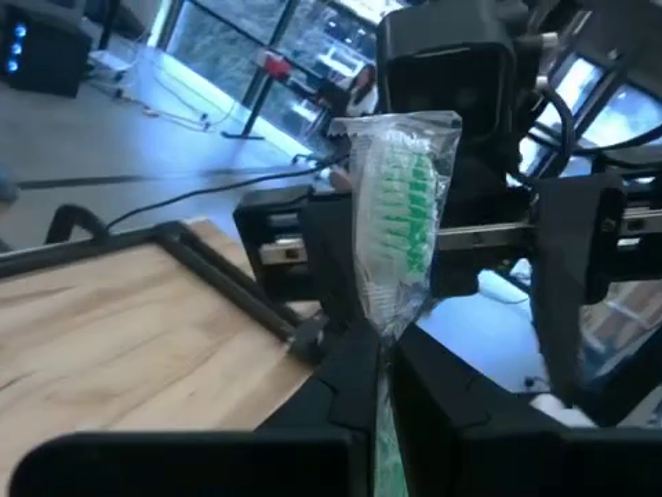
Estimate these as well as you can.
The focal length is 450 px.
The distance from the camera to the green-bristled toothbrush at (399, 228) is 3.8 inches.
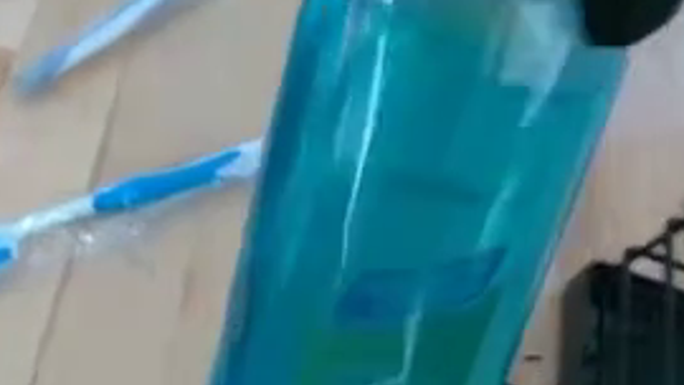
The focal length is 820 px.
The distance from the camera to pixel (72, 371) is 10.3 inches.
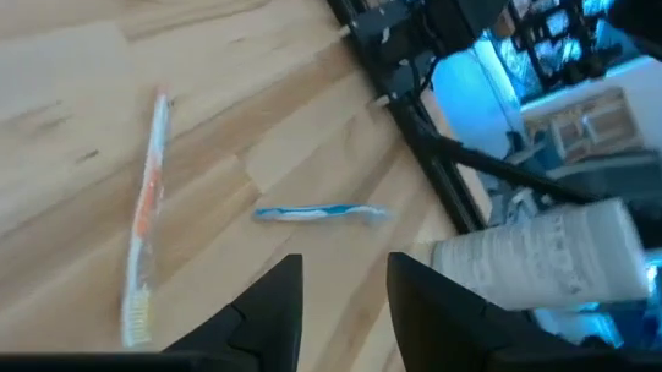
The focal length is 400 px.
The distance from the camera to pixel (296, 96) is 16.7 inches.
